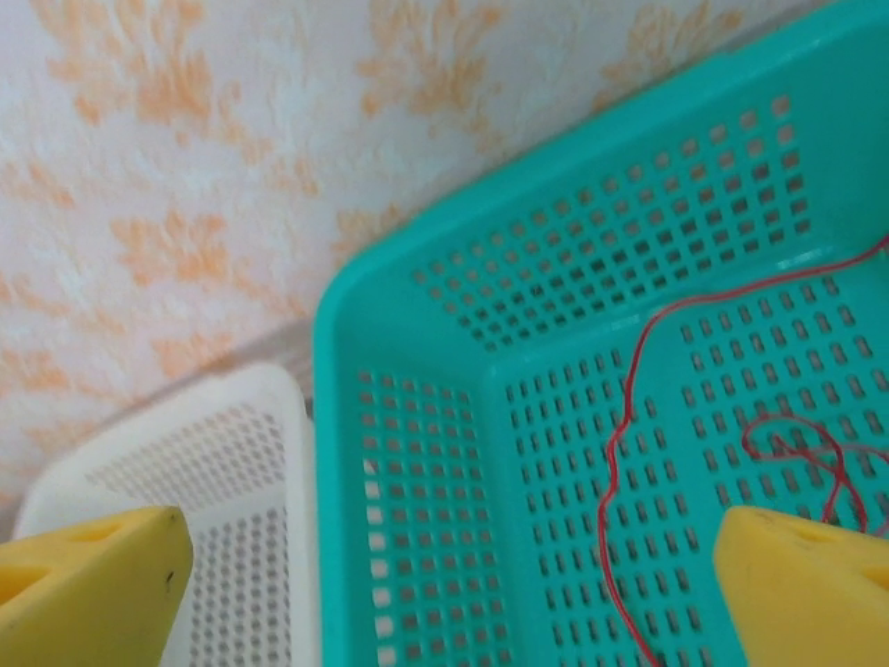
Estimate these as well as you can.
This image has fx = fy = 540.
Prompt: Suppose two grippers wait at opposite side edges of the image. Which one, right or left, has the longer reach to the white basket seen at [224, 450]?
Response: right

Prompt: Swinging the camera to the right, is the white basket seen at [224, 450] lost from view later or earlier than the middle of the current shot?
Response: earlier

